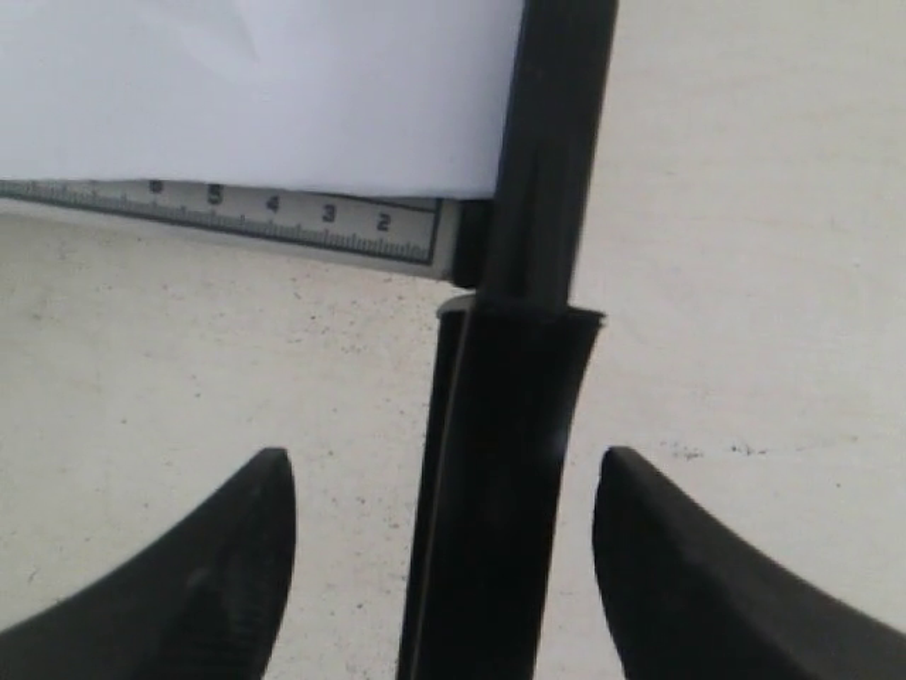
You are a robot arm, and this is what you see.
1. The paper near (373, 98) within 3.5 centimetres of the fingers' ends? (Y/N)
N
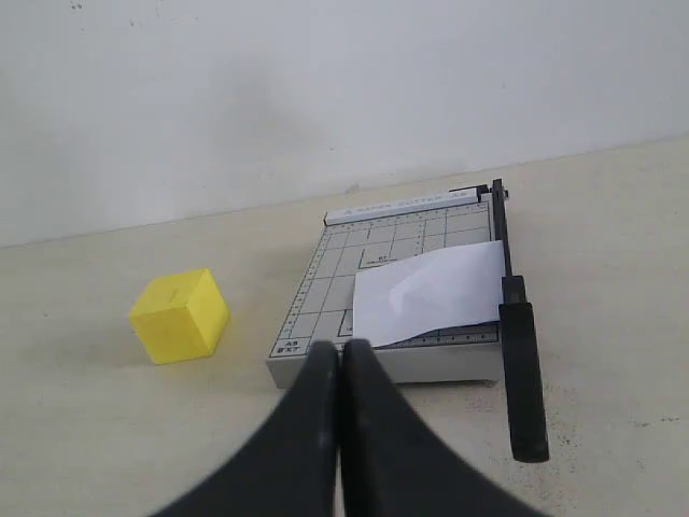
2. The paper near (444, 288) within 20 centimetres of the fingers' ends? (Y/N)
N
